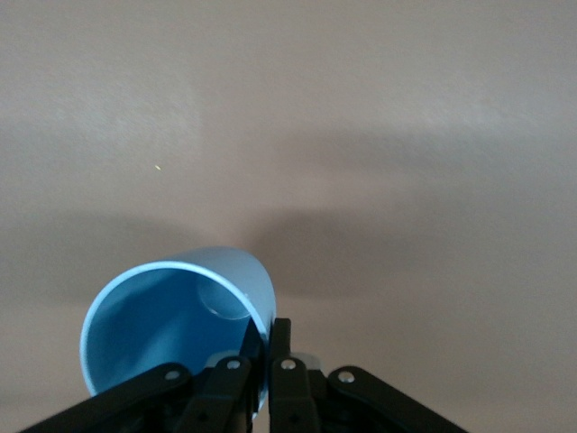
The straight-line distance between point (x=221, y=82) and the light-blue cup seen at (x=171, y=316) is 6.9 inches.
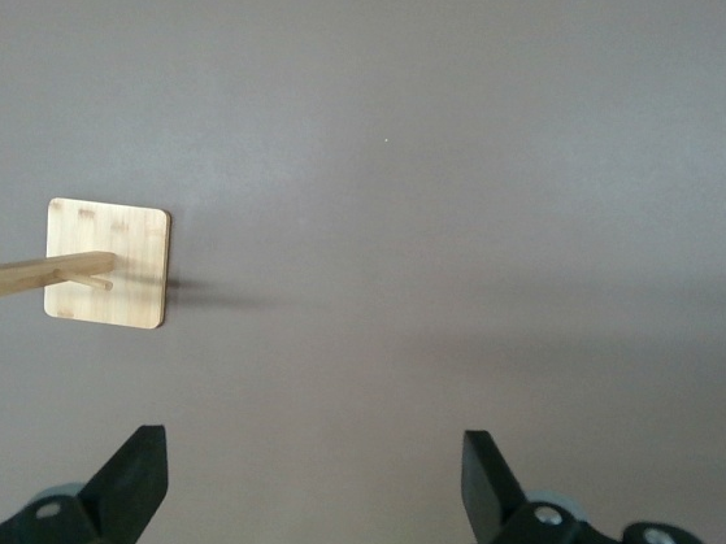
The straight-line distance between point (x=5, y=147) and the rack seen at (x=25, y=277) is 11.4 inches.
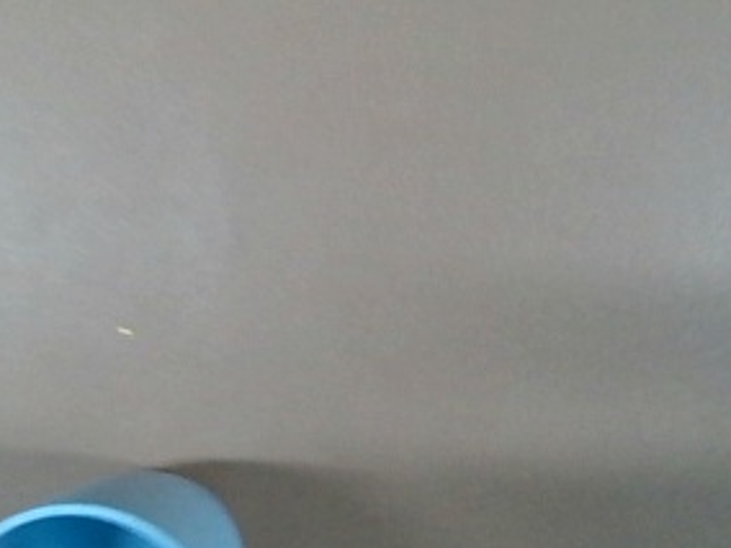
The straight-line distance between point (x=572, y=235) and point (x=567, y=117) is 1.6 inches.
